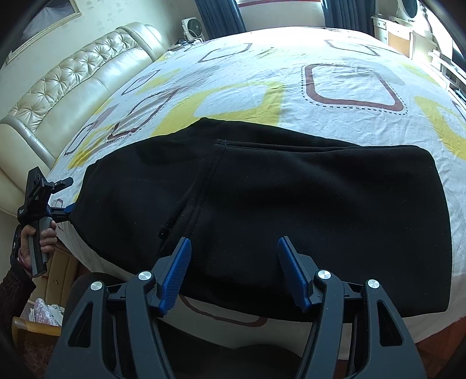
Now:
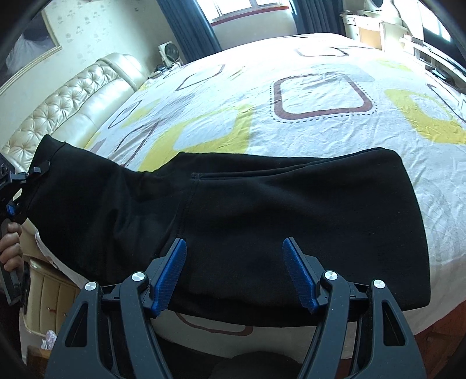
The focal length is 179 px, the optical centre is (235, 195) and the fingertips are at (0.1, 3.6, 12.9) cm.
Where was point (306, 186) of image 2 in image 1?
[344, 170]
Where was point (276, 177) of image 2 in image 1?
[313, 155]
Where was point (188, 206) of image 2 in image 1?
[211, 173]
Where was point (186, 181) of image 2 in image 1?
[210, 147]
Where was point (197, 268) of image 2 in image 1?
[216, 248]
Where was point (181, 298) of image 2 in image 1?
[194, 283]
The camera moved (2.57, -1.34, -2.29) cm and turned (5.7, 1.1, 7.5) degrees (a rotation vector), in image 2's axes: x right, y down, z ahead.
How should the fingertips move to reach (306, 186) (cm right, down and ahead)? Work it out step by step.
Same point in image 1: (344, 170)
Lens distortion: too large to triangulate
Depth ~ 16.2 cm
Right of the camera ~ 6.8 cm
Down from the camera ~ -0.8 cm
From the fingertips = (right, down, depth) - fingertips = (6.8, -0.8, 16.2) - (0.1, 3.6, 12.9) = (6.7, -4.4, 3.3) cm
Between the fingers? no
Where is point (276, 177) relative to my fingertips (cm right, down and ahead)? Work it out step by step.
Same point in image 1: (313, 155)
Lens distortion: too large to triangulate
Depth ~ 18.0 cm
Right of the camera = (x - centre x) * depth / focal length = (276 - 235) * 18.0 / 179 = 4.1 cm
Down from the camera = (y - centre y) * depth / focal length = (177 - 195) * 18.0 / 179 = -1.8 cm
From the fingertips = (right, down, depth) - fingertips = (4.1, -1.8, 18.0) - (0.1, 3.6, 12.9) = (4.0, -5.4, 5.1) cm
Between the fingers? no
